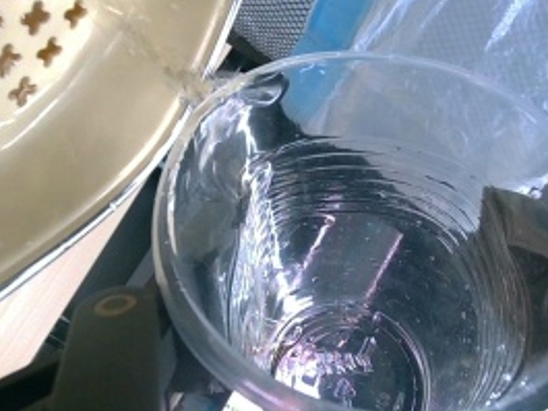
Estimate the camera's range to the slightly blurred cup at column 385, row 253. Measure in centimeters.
roughly 16.8 centimeters
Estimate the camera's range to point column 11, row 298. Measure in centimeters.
roughly 40.0 centimeters
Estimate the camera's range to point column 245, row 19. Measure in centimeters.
roughly 28.5 centimeters
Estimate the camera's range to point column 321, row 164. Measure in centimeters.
roughly 15.5 centimeters
